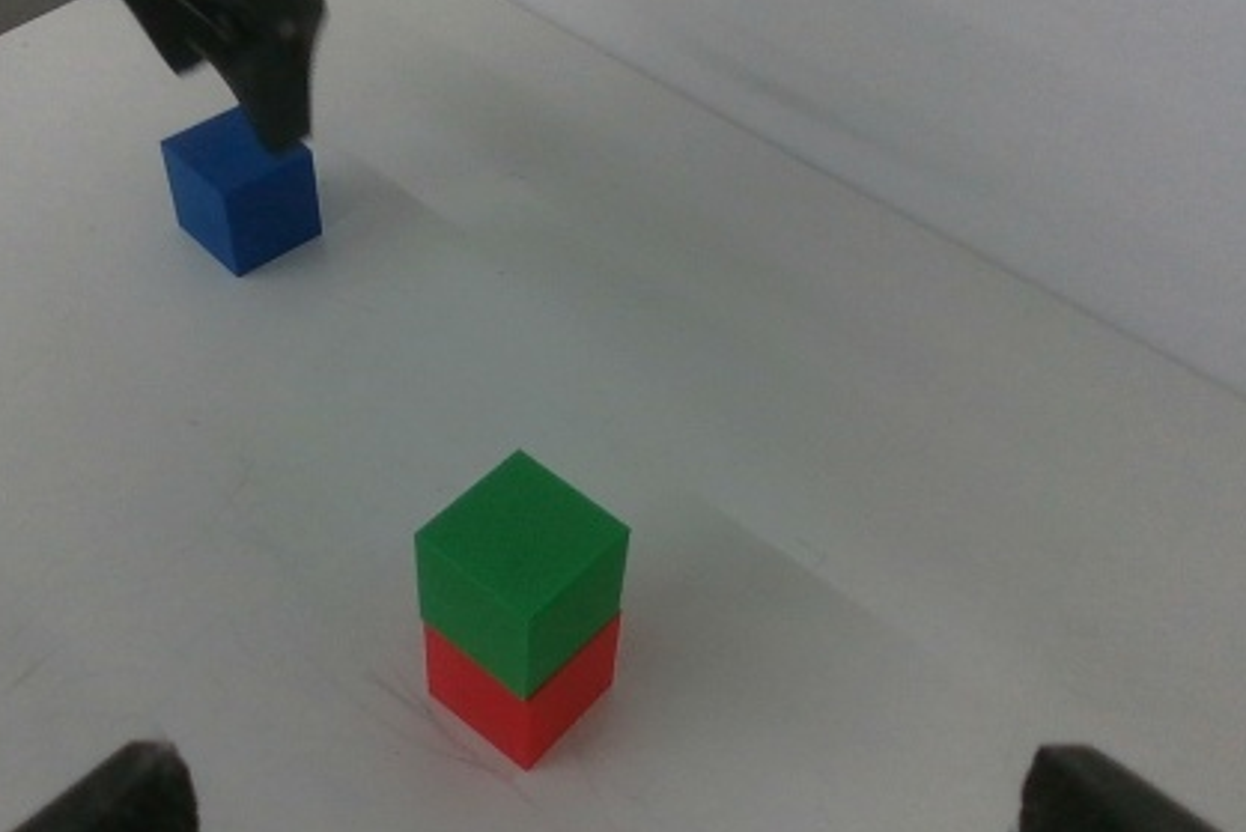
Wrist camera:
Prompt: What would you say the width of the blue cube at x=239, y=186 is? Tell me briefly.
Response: Best guess: 72 millimeters.

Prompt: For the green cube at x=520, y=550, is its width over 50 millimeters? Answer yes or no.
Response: yes

